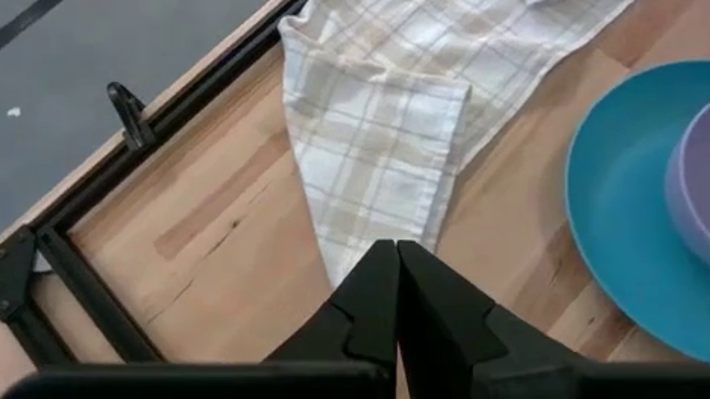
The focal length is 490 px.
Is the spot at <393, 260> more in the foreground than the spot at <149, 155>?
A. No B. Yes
B. Yes
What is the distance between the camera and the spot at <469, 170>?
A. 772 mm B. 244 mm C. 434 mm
C. 434 mm
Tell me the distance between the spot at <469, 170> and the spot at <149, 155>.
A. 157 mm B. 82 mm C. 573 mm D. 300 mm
D. 300 mm
